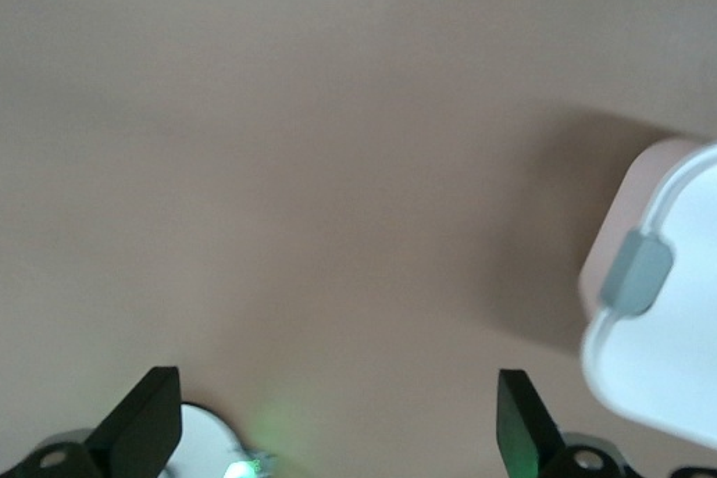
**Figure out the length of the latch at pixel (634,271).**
Best guess, 69 mm.

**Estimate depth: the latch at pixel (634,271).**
Close to 386 mm.

